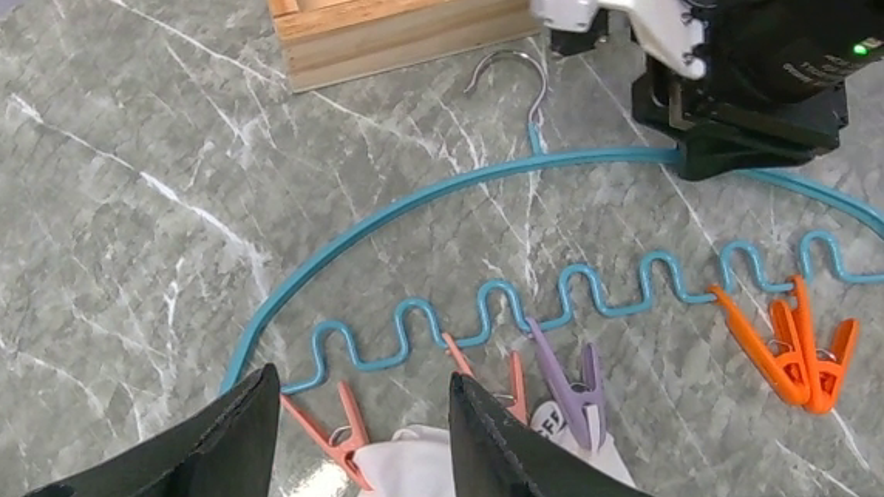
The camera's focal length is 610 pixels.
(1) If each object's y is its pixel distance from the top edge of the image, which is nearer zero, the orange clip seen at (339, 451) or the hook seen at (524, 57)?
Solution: The hook
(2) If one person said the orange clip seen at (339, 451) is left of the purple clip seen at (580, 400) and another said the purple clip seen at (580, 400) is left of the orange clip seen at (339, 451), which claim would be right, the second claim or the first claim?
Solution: The first claim
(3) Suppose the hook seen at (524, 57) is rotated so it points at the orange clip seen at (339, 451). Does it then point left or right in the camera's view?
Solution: Left
